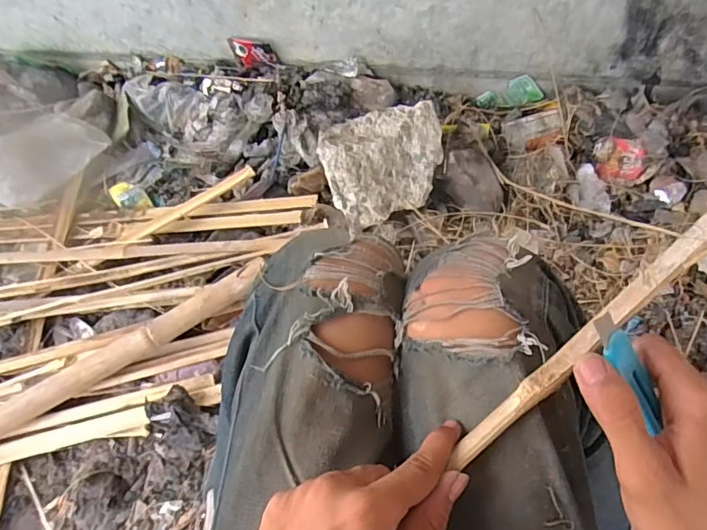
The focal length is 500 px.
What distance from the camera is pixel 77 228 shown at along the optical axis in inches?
37.29

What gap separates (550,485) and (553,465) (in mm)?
12

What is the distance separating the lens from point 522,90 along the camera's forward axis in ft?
3.277

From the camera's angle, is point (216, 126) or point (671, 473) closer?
point (671, 473)

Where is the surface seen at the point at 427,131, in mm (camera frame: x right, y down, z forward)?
(131, -234, 874)

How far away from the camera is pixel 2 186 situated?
3.303 ft

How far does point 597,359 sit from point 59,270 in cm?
90.1

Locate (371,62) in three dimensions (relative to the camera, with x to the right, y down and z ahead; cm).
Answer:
(3.7, -40.4, 100.7)

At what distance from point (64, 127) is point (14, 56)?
273 millimetres

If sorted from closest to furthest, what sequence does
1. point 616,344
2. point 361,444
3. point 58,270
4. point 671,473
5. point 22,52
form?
1. point 671,473
2. point 616,344
3. point 361,444
4. point 58,270
5. point 22,52

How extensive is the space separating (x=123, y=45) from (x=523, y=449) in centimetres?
112.8

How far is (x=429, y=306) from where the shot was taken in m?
0.340

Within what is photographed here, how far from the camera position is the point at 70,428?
777 millimetres

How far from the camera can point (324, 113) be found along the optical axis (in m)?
0.999

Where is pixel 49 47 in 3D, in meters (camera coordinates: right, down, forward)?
(-0.623, -0.450, 1.105)

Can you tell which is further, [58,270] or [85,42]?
[85,42]

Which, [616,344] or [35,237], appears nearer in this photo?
[616,344]

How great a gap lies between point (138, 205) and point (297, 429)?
77.1 centimetres

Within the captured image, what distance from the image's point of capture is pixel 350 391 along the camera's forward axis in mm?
337

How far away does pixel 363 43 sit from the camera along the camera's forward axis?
97.5cm

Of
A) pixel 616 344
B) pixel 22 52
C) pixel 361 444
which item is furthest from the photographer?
pixel 22 52

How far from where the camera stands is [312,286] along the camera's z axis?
35.4 cm

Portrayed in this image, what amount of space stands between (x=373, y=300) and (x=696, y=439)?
0.205 meters
